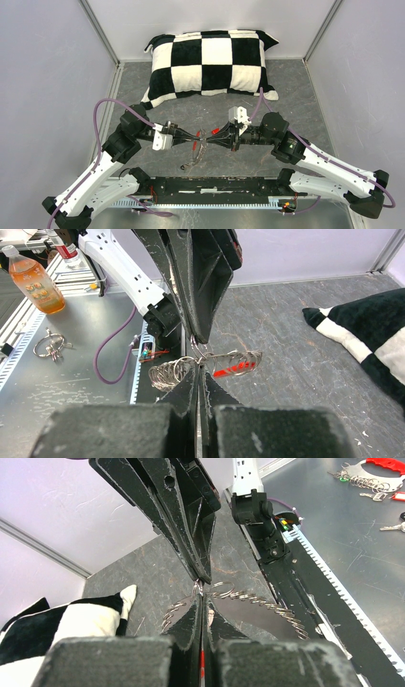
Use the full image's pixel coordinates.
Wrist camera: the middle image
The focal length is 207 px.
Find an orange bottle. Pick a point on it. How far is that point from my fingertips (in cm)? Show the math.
Where the fingertips would meet: at (199, 367), depth ≈ 15.0 cm
Orange bottle: at (36, 281), depth ≈ 58.9 cm
Ahead = object depth − fingertip depth = 58.9 − 15.0 = 43.9 cm
Right of the fingertips ≈ -47.5 cm
Down from the fingertips ≈ -19.7 cm
Total distance = √(ahead² + right² + down²) = √(43.9² + (-47.5)² + (-19.7)²) = 67.6 cm
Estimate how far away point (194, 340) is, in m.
0.158
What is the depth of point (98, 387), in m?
0.498
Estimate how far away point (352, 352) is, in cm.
50.6
